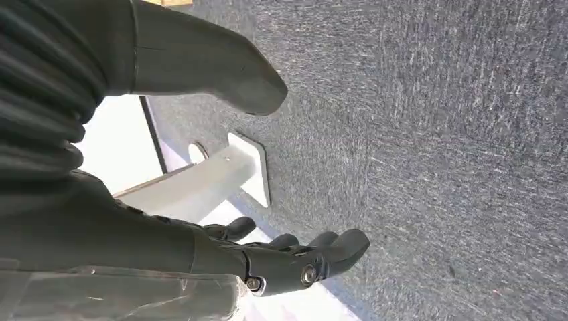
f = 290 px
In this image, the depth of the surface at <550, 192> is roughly 435 mm.
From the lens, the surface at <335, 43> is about 628 mm away.
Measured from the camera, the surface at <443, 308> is 684 mm away.
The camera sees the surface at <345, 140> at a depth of 712 mm.
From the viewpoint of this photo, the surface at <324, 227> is 925 mm away.
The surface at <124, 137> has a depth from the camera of 1918 mm.
